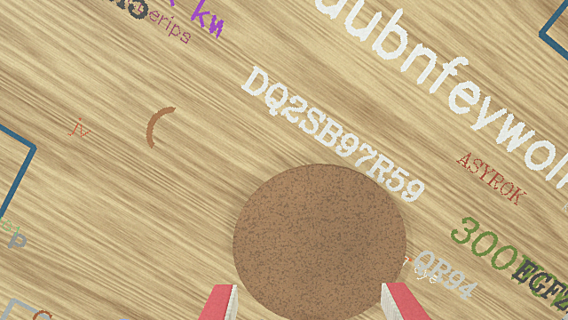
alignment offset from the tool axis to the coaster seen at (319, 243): right by 8 mm, then up by 9 mm
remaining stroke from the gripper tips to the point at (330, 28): 37 mm
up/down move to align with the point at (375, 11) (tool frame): up by 129 mm
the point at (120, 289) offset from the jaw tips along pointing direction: 35 mm
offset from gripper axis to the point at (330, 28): right by 11 mm, then up by 121 mm
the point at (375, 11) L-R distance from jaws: right by 32 mm
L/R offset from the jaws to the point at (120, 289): left by 109 mm
